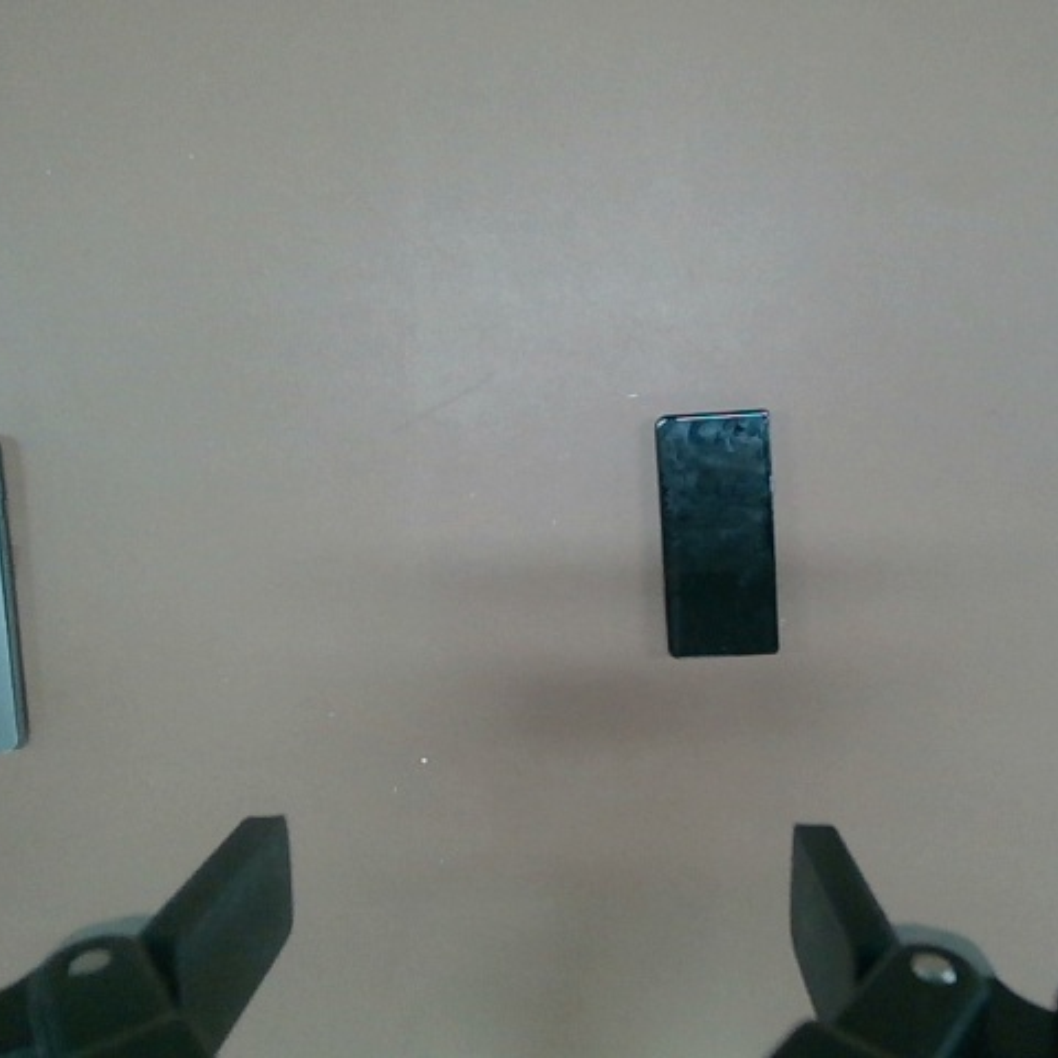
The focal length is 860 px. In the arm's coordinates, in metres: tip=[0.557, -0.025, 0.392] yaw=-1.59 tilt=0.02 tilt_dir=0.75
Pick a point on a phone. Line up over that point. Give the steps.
Phone: pixel (715, 452)
Where the gripper would land: (591, 562)
Gap right in the image ~ 0.080 m
Gap up in the image ~ 0.071 m
Image right, in the arm's axes = (cos(yaw), sin(yaw)) = (cos(-1.59), sin(-1.59)) = (-0.019, -1.000)
Image up, in the arm's axes = (-sin(yaw), cos(yaw)) = (1.000, -0.019)
Move = gap right * image right + gap up * image up = 0.080 * (-0.019, -1.000) + 0.071 * (1.000, -0.019) = (0.069, -0.081) m
Target = tip + move = (0.557, -0.025) + (0.069, -0.081) = (0.626, -0.106) m
Length of the move = sqrt(0.069**2 + (-0.081)**2) = 0.106 m
Lined up to begin with (within 0.02 m)? 0.106 >= 0.02, so no
